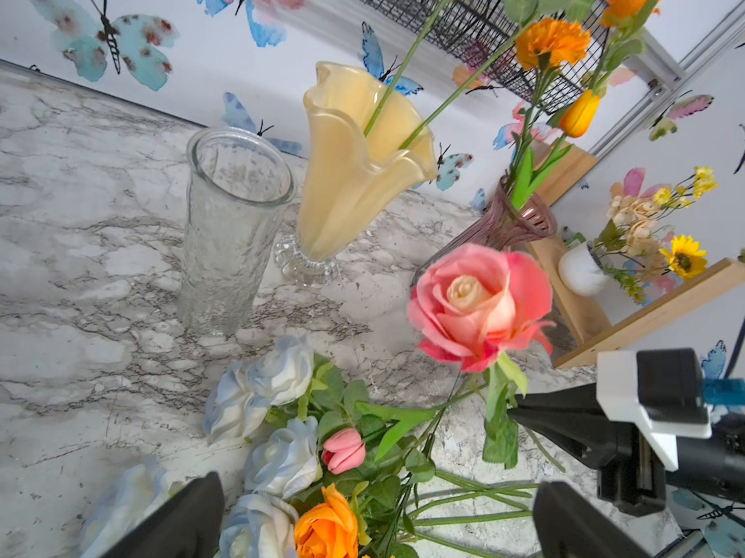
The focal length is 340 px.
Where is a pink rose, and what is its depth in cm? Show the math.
Pixel: (481, 295)
Opposite edges: (413, 325), (550, 285)
Size in the image = sqrt((550 - 413)^2 + (325 - 285)^2) = 143 px
Actual size: about 7.2 cm
Distance from the camera = focal length * actual size / size in the image = 340 * 7.2 / 143 = 17.1 cm
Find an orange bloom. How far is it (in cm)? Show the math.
Pixel: (327, 527)
Opposite edges: (295, 540), (357, 540)
Size in the image = 357 - 295 = 62 px
Actual size: about 4.8 cm
Distance from the camera = focal length * actual size / size in the image = 340 * 4.8 / 62 = 26.3 cm
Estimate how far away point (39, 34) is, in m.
0.416
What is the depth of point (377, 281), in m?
0.538
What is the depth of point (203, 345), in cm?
36.4
